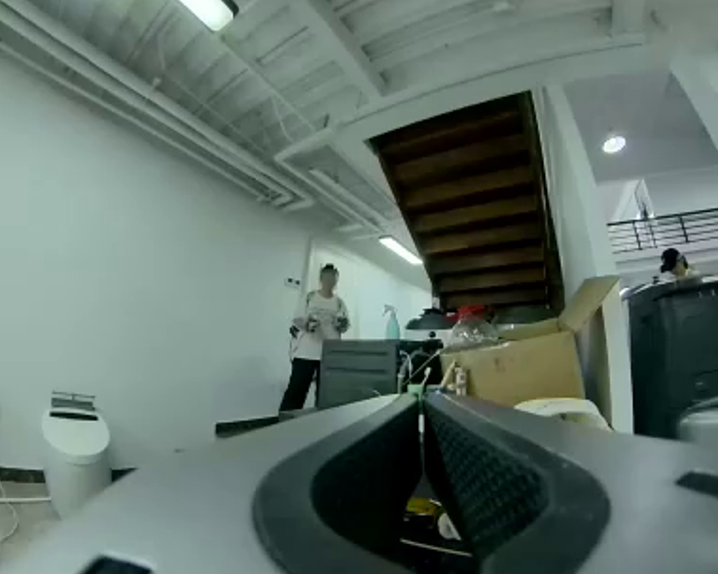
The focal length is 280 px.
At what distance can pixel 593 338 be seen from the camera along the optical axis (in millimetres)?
1197

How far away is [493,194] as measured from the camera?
2196 millimetres

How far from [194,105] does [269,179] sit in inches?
36.95

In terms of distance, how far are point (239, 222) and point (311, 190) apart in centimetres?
79.4

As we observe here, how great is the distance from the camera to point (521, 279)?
2655 mm

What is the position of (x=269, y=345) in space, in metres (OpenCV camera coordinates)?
(-0.906, 0.597, 2.933)

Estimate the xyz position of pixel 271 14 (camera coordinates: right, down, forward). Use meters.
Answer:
(-0.627, -1.625, 1.316)

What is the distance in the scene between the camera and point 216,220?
254.5cm

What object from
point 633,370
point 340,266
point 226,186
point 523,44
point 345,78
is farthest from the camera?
point 340,266

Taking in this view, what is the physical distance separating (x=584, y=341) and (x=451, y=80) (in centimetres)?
190.6

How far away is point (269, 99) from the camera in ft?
6.643

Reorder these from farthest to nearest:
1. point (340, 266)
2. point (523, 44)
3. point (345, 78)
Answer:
point (340, 266) > point (345, 78) > point (523, 44)

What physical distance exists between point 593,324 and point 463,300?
208.3 cm

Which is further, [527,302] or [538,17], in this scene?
[527,302]

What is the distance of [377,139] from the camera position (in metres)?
2.263

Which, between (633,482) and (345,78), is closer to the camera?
(633,482)

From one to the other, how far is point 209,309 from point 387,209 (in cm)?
226.7

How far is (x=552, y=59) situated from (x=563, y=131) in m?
0.464

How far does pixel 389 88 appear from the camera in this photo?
1.807 metres

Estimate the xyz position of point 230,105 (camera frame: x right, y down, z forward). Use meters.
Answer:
(-1.136, -1.464, 2.084)

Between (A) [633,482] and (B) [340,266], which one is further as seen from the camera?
(B) [340,266]

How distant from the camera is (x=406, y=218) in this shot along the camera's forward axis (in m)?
2.632

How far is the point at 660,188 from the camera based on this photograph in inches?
156.24
